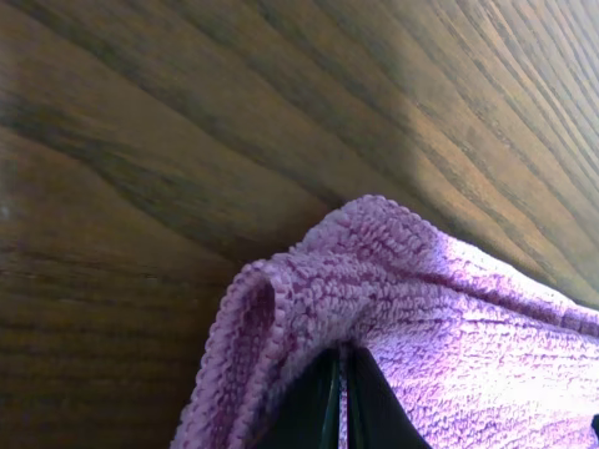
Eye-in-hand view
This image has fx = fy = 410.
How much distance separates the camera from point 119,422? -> The distance from the camera to point 119,422 is 7 centimetres.
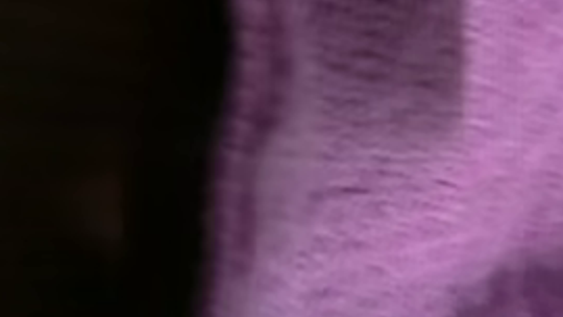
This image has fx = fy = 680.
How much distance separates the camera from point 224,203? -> The distance from the camera to point 224,203 is 8 centimetres.
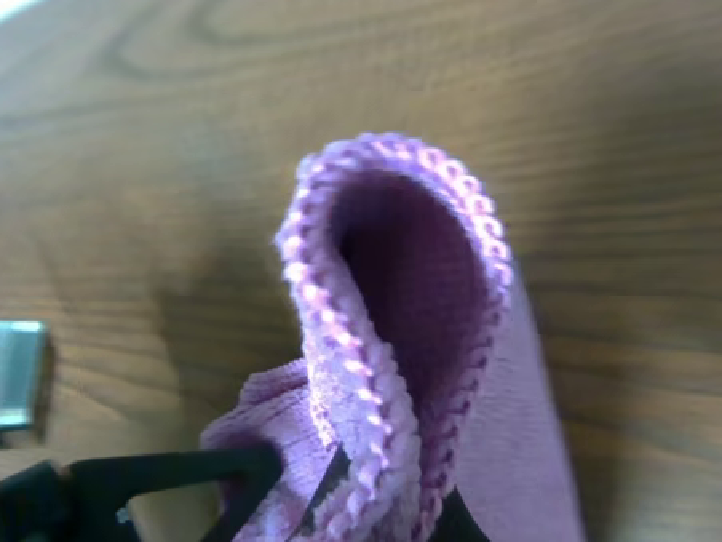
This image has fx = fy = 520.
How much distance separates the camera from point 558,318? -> The distance from the camera to point 558,318 is 19 centimetres.
